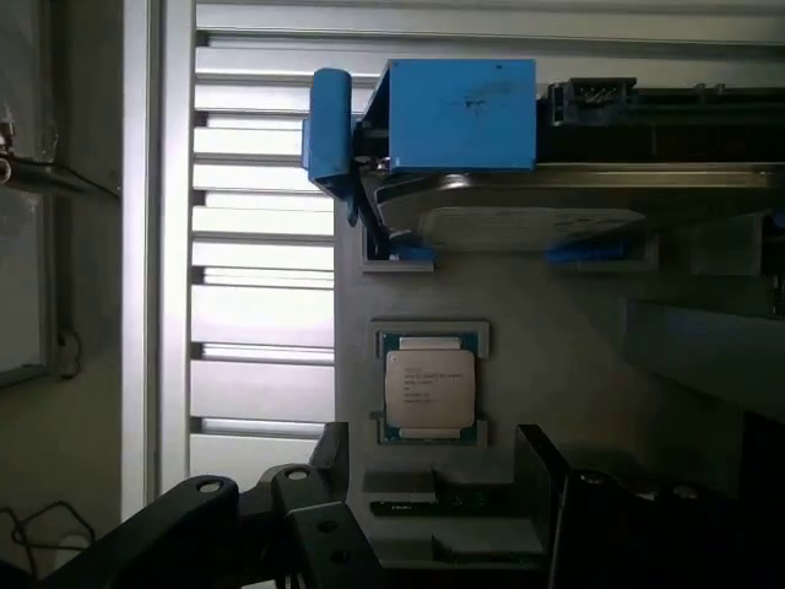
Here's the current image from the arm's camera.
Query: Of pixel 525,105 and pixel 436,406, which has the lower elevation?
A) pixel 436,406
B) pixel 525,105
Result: A
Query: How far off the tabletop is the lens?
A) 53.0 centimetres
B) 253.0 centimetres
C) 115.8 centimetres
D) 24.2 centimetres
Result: D
